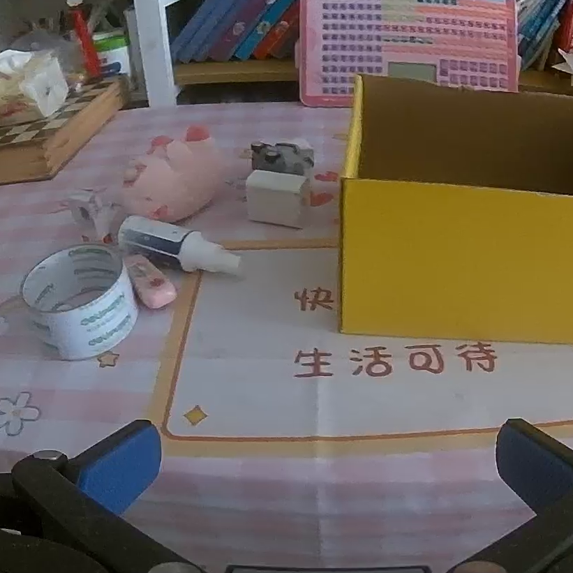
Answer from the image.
Does the right side of the frame lie nearer to the tape roll than the left side does?
a. yes
b. no
b. no
Which half of the picture would contain the tape roll, right or left, after a flip that keeps the left and right edges where they are?
a. left
b. right
a. left
Rotate this image 180 degrees: would the white block at [275, 195] then appear higher than the tape roll?
a. yes
b. no
b. no
